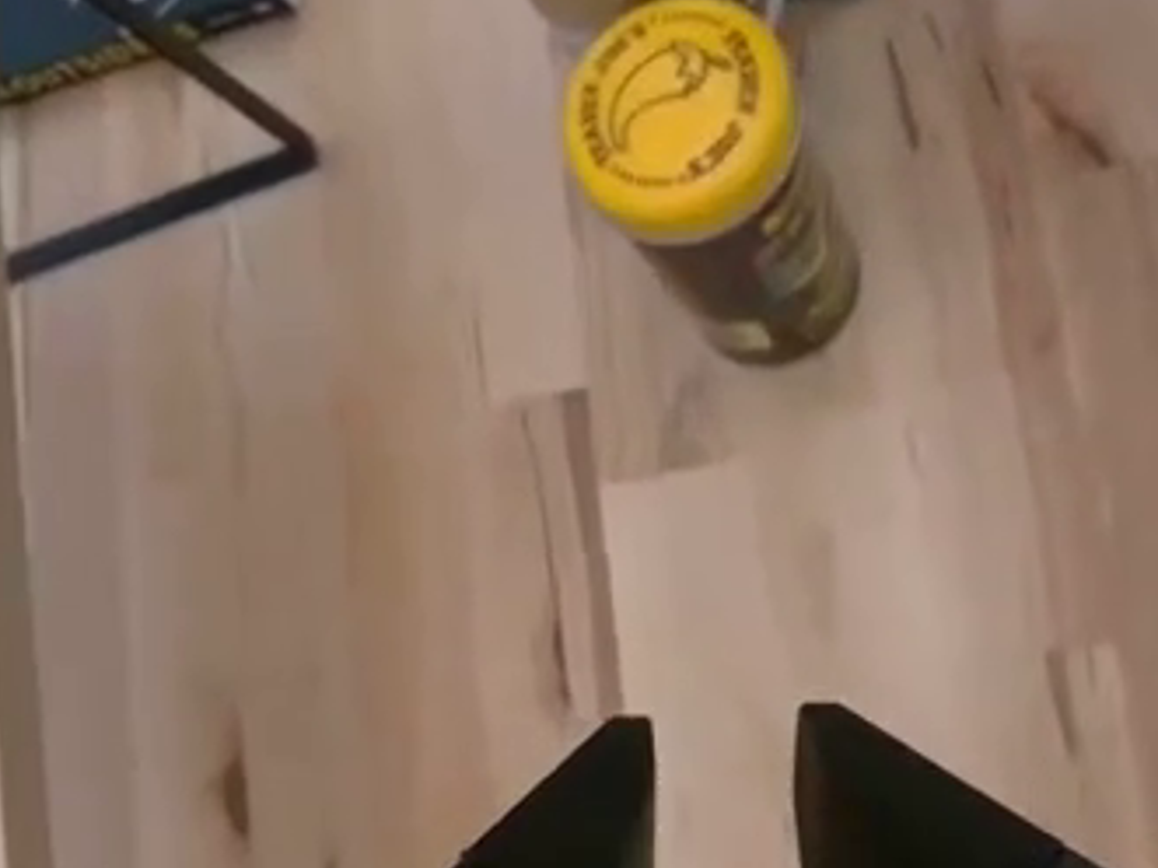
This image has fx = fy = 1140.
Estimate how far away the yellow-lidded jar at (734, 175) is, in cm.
22.9
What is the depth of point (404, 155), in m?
0.375
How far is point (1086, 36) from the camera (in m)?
0.309
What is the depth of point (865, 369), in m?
0.319
